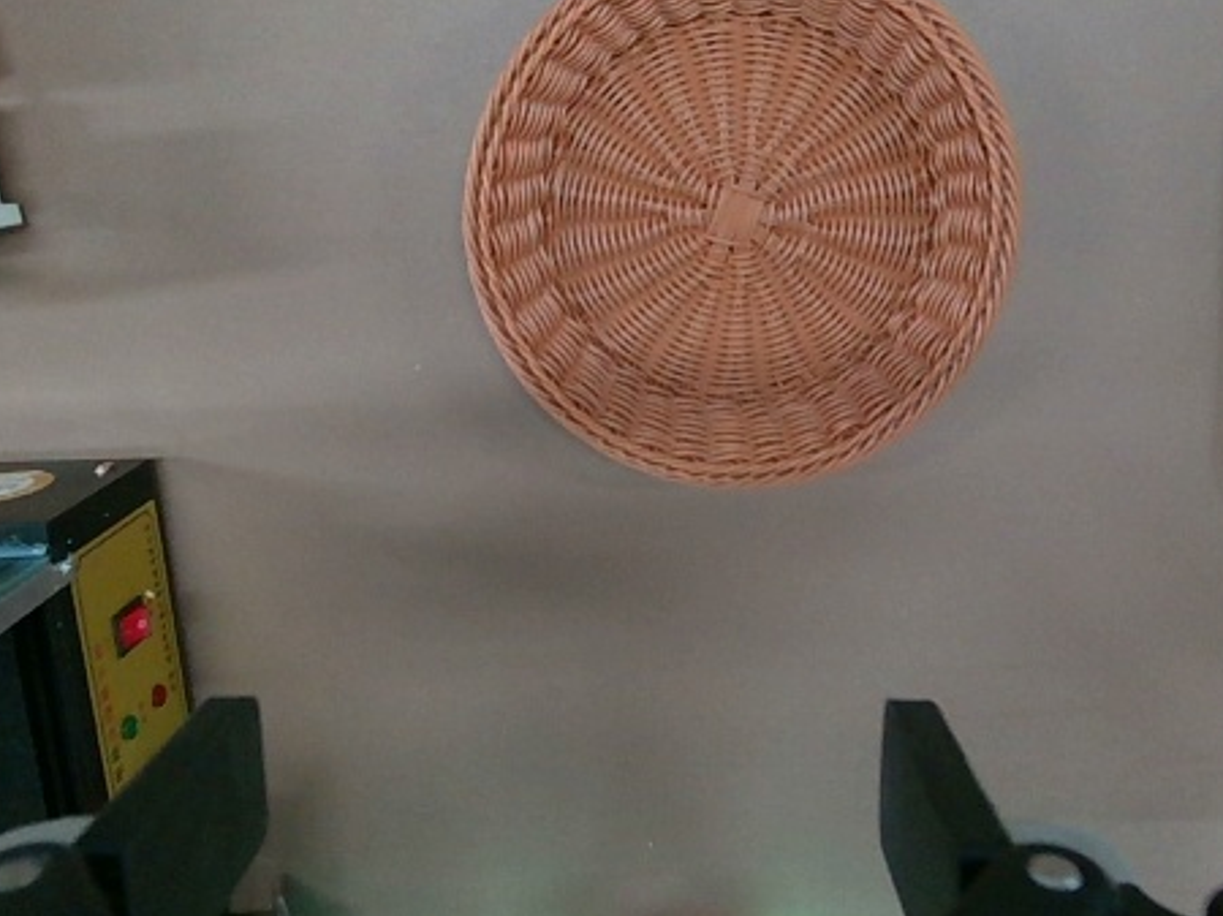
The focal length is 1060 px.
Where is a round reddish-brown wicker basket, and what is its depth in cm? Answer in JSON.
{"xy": [746, 186], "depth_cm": 59.2}
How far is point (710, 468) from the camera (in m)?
0.591
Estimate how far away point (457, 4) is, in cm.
58.8
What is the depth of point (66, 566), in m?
0.547
